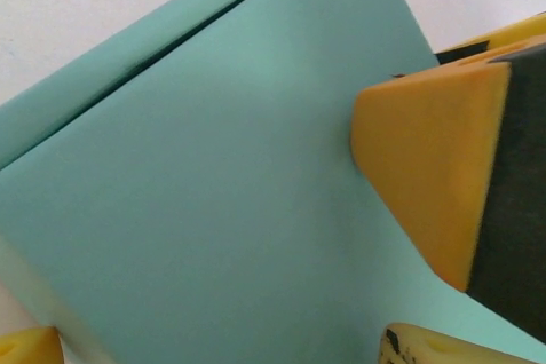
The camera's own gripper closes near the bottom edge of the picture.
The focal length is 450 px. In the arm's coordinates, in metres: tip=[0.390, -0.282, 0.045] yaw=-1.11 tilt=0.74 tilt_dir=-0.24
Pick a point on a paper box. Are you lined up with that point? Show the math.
Paper box: at (208, 239)
Spot straight below the gripper: (224, 348)
Gap right in the image ≈ -0.009 m
Gap up in the image ≈ 0.023 m
Image right, in the arm's axes = (cos(yaw), sin(yaw)) = (cos(-1.11), sin(-1.11)) = (0.445, -0.896)
Image up, in the arm's axes = (-sin(yaw), cos(yaw)) = (0.896, 0.445)
Move = gap right · image right + gap up · image up = -0.009 · (0.445, -0.896) + 0.023 · (0.896, 0.445) = (0.017, 0.018) m
New position = tip + move = (0.390, -0.282) + (0.017, 0.018) = (0.407, -0.264) m
Length of the move = √(0.017² + 0.018²) = 0.025 m
Lined up (within 0.02 m)? 0.025 ≥ 0.02, so no
